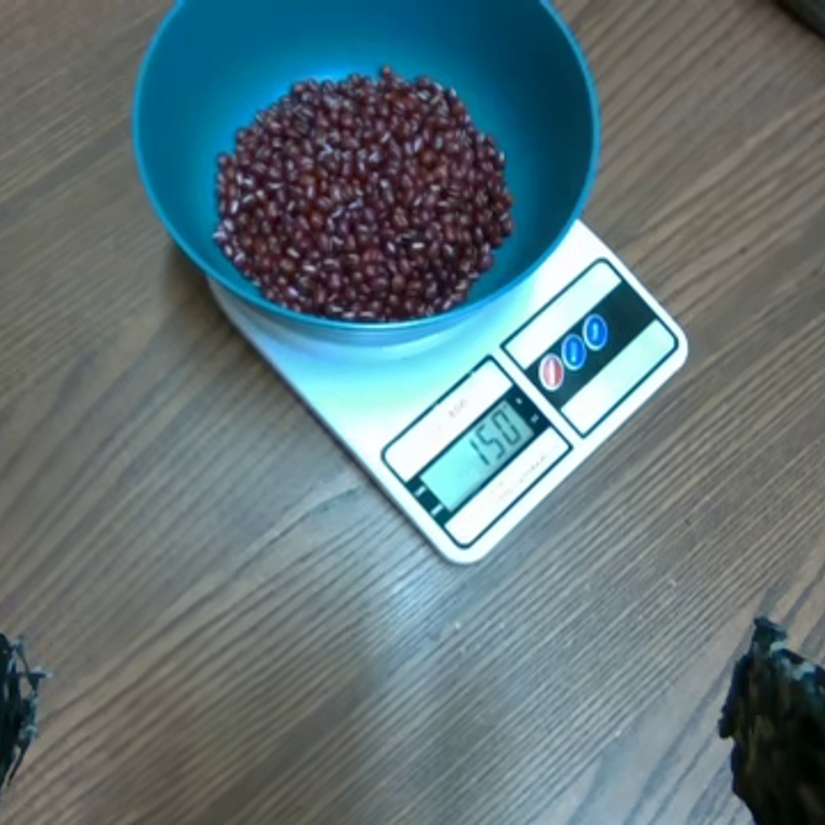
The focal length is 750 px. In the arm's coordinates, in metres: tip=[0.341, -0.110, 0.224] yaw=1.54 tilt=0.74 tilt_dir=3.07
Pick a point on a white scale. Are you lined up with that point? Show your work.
White scale: pixel (470, 411)
Where the gripper would land, going straight down: (362, 644)
Error right in the picture ~ 0.045 m
Error up in the picture ~ 0.098 m
Picture right, in the arm's axes = (cos(yaw), sin(yaw)) = (cos(1.54), sin(1.54)) = (0.031, 1.000)
Picture up, in the arm's axes = (-sin(yaw), cos(yaw)) = (-1.000, 0.031)
Move = error right * picture right + error up * picture up = 0.045 * (0.031, 1.000) + 0.098 * (-1.000, 0.031) = (-0.097, 0.048) m
Target = tip + move = (0.341, -0.110) + (-0.097, 0.048) = (0.244, -0.062) m
Distance to move = sqrt((-0.097)**2 + 0.048**2) = 0.108 m
Lined up (within 0.02 m)? 0.108 >= 0.02, so no
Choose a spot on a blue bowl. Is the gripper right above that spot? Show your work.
Blue bowl: pixel (237, 46)
Where the gripper would land, going straight down: (362, 644)
Error right in the picture ~ -0.057 m
Error up in the picture ~ 0.234 m
Picture right, in the arm's axes = (cos(yaw), sin(yaw)) = (cos(1.54), sin(1.54)) = (0.031, 1.000)
Picture up, in the arm's axes = (-sin(yaw), cos(yaw)) = (-1.000, 0.031)
Move = error right * picture right + error up * picture up = -0.057 * (0.031, 1.000) + 0.234 * (-1.000, 0.031) = (-0.236, -0.050) m
Target = tip + move = (0.341, -0.110) + (-0.236, -0.050) = (0.105, -0.160) m
Distance to move = sqrt((-0.236)**2 + (-0.050)**2) = 0.241 m
Lined up (within 0.02 m)? 0.241 >= 0.02, so no
